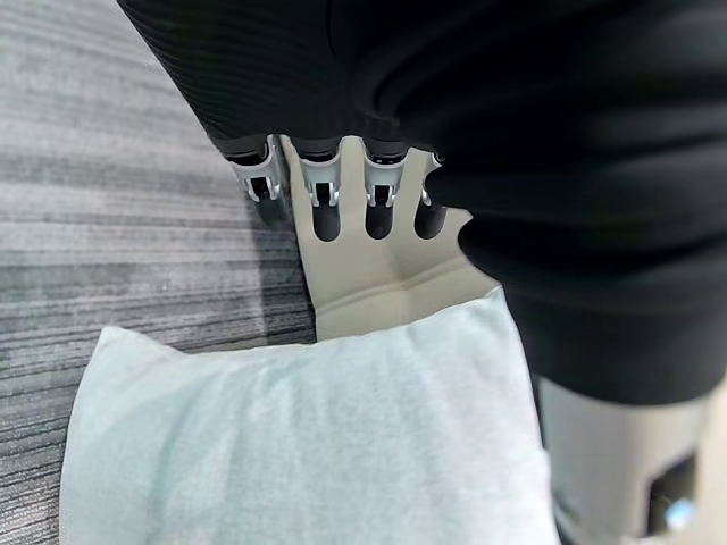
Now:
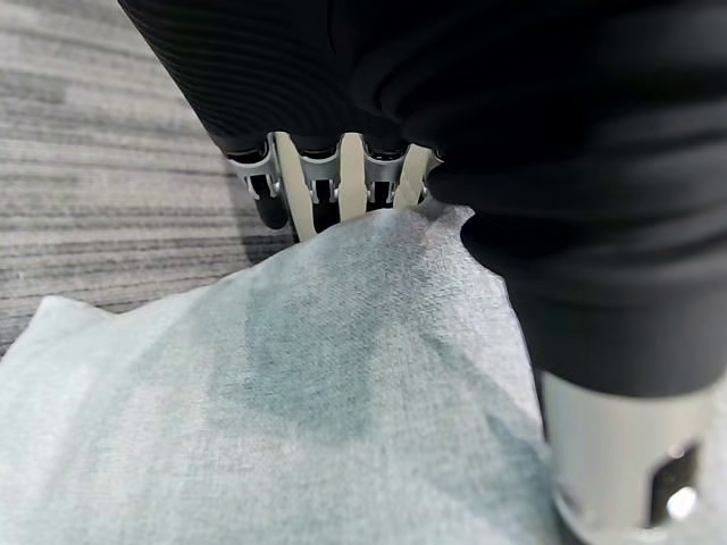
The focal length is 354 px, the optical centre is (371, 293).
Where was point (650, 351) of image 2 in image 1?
on the gripper
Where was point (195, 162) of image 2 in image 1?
[240, 330]
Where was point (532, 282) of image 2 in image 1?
on the gripper
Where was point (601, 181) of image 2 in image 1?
on the gripper
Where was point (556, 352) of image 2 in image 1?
on the gripper
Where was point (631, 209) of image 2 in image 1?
on the gripper
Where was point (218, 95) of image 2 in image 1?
on the gripper
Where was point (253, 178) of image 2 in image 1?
on the gripper
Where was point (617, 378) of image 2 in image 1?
on the gripper
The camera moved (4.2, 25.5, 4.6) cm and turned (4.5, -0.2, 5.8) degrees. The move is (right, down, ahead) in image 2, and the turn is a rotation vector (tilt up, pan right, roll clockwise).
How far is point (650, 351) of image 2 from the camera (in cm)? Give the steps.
Match in image 1: it moves with the camera, so can't triangulate
Depth by eye ≈ 5.5 cm
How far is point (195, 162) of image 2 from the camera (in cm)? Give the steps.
Match in image 1: (240, 330)
Lens distortion: small
Corrected for the turn = (240, 330) rotated by (-4.5, 0.2, -5.8) degrees = (246, 372)
Parallax in y = 372 − 162 = 210 px
Pixels from centre = 372 − 293 = 79 px
Depth = (focal length × move down − pixels from centre × move ahead) ÷ parallax = (354 × 25.5 − 79 × 4.6) ÷ 210 = (9027 − 363.4) ÷ 210 = 8663.6 ÷ 210 = 41.3 cm
